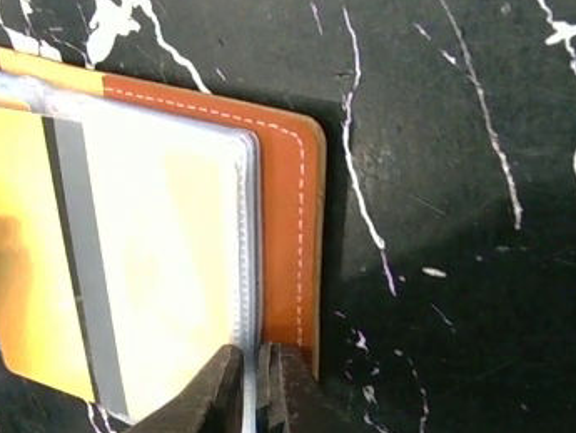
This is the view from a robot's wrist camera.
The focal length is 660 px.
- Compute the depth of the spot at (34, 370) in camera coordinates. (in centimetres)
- 20.2 centimetres
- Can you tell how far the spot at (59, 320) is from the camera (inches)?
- 7.2 inches
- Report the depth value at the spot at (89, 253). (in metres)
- 0.166 metres
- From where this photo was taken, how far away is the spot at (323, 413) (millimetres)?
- 99 millimetres
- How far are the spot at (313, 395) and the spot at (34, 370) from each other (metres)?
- 0.127 metres
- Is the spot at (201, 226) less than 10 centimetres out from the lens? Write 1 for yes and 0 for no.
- 0
